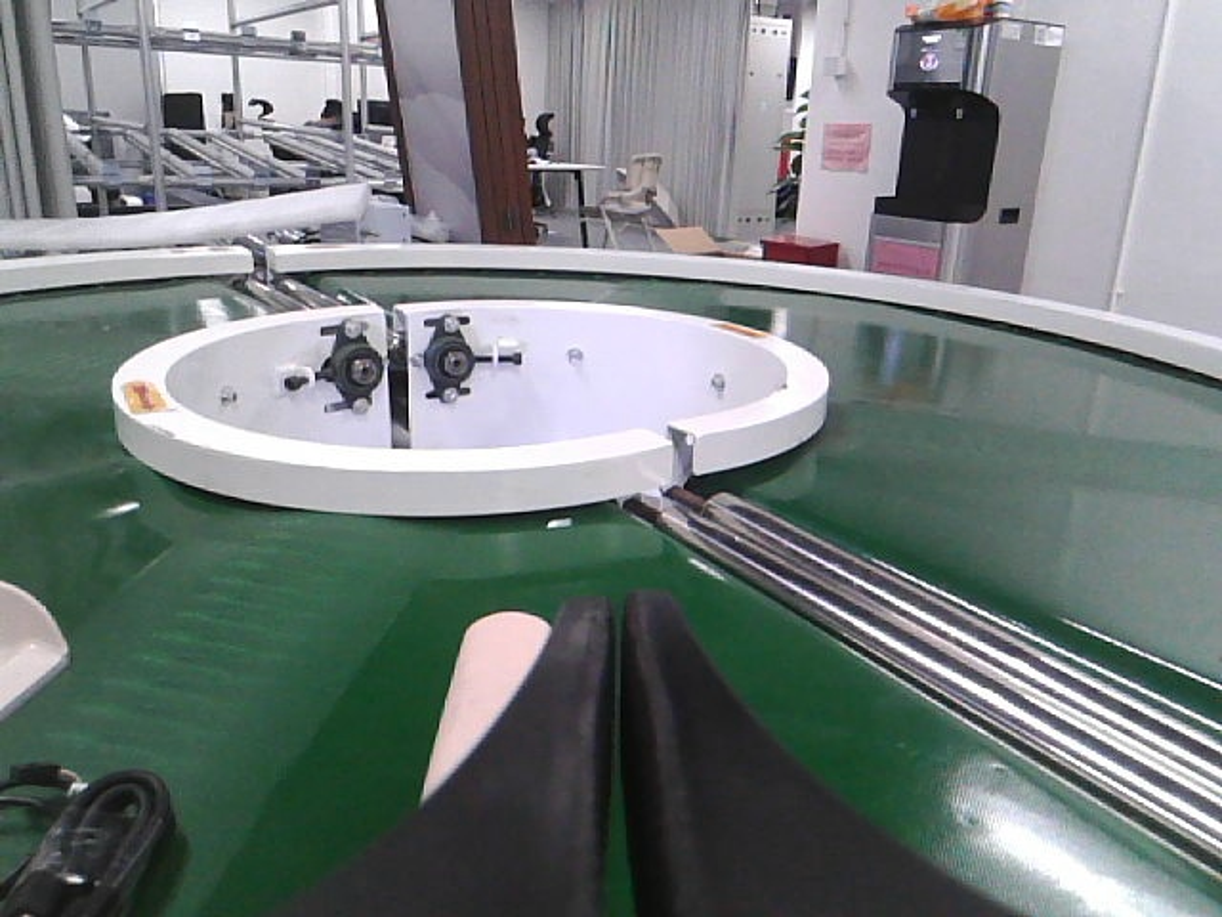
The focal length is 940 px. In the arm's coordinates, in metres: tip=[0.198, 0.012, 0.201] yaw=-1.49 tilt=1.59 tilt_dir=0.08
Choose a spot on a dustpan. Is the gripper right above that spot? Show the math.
Dustpan: at (31, 640)
Where the gripper would land: (615, 661)
Gap right in the image ≈ -0.268 m
Gap up in the image ≈ 0.292 m
Image right, in the arm's axes = (cos(yaw), sin(yaw)) = (cos(-1.49), sin(-1.49)) = (0.081, -0.997)
Image up, in the arm's axes = (-sin(yaw), cos(yaw)) = (0.997, 0.081)
Move = gap right × image right + gap up × image up = -0.268 × (0.081, -0.997) + 0.292 × (0.997, 0.081) = (0.269, 0.291) m
Goal = tip + move = (0.198, 0.012) + (0.269, 0.291) = (0.467, 0.303) m
Distance to move = √(0.269² + 0.291²) = 0.396 m
Lined up (within 0.02 m)? 0.396 ≥ 0.02, so no
